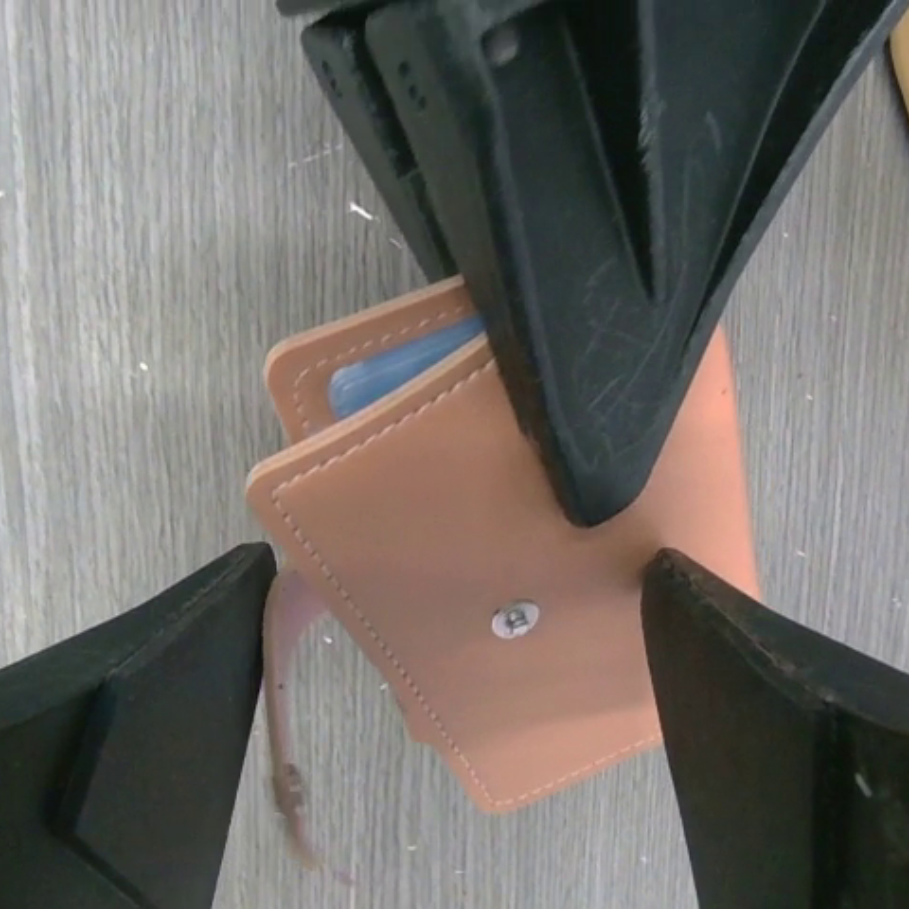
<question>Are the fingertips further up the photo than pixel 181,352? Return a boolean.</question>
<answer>False.</answer>
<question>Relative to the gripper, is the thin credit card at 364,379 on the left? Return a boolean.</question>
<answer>true</answer>
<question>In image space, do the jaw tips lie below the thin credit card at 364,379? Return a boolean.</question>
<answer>True.</answer>
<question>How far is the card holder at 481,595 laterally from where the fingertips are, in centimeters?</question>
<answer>Looks like 0.5 centimeters right.</answer>
